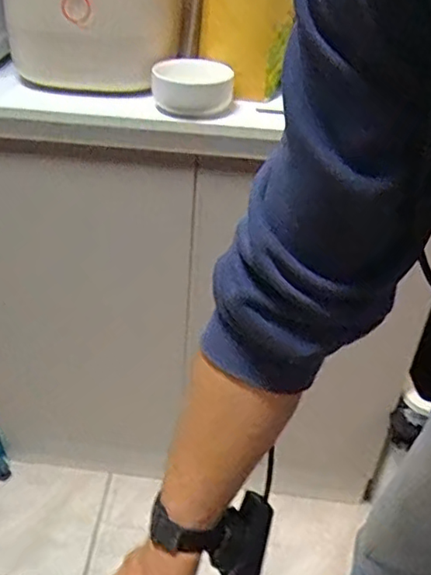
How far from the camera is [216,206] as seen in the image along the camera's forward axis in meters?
0.90

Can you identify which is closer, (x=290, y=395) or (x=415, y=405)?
(x=290, y=395)

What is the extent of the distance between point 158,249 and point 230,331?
799 mm

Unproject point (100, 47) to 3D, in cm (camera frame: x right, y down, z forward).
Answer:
(-16.2, -34.0, 80.1)

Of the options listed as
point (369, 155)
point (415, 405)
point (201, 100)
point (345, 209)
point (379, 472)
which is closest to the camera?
point (369, 155)

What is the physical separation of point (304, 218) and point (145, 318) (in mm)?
941

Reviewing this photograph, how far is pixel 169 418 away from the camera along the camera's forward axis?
4.429ft

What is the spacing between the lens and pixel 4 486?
128.9 centimetres

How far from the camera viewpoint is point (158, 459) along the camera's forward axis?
4.370 ft

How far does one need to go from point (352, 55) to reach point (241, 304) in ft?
0.56

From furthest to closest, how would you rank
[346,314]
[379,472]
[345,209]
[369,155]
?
[379,472], [346,314], [345,209], [369,155]

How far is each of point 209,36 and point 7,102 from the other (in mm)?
330

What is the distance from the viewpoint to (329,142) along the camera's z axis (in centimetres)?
30.8

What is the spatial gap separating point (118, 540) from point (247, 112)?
0.87 m

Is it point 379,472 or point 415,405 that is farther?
point 379,472

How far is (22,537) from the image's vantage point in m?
1.20

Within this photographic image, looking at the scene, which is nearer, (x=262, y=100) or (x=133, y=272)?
(x=262, y=100)

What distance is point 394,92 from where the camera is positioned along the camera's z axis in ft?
0.92

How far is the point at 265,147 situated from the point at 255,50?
14.2 centimetres

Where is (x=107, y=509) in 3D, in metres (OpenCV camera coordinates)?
(-0.224, 0.456, 1.242)

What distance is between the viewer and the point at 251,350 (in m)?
0.42

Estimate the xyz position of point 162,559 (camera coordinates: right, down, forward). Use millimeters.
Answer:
(-42, 214, 481)

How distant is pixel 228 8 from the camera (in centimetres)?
78.7
